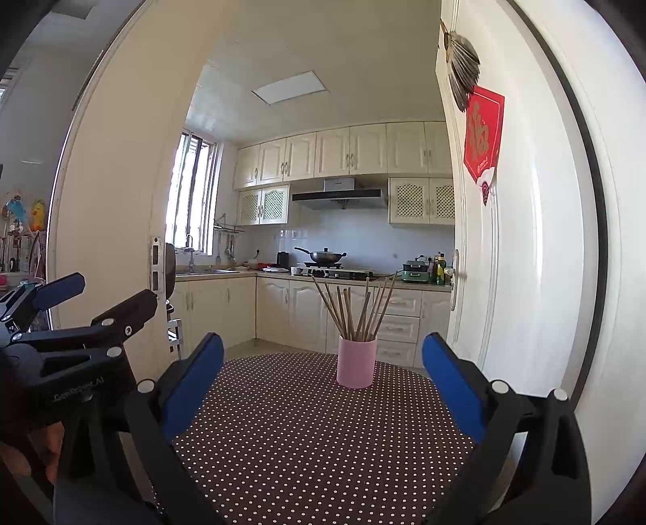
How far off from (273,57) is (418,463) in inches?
78.82

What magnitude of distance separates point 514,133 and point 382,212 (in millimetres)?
2072

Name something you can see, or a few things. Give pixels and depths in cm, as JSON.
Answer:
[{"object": "pink cup", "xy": [357, 365], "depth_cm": 45.9}, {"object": "stove", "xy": [350, 274], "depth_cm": 220.0}, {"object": "open white door", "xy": [517, 242], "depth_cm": 40.3}, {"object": "dark polka-dot cloth", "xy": [307, 436], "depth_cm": 31.4}]

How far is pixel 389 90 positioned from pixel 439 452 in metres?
2.124

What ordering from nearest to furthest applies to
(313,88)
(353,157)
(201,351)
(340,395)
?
(201,351)
(340,395)
(313,88)
(353,157)

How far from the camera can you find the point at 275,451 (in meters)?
0.271

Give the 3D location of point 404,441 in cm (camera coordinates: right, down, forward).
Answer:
(12.6, 26.9, 29.3)

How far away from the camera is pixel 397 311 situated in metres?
1.883

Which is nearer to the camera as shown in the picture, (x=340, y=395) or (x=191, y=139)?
(x=340, y=395)

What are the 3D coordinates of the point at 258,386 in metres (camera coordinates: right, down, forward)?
(-0.130, 0.251, 0.460)

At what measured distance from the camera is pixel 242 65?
1288mm

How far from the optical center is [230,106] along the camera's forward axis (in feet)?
6.022

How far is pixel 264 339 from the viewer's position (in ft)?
7.928

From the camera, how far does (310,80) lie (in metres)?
1.517

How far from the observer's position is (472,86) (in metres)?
0.497

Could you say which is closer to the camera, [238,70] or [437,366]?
[437,366]

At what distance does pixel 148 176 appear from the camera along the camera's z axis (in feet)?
1.404

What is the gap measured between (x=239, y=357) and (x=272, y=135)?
229.7cm
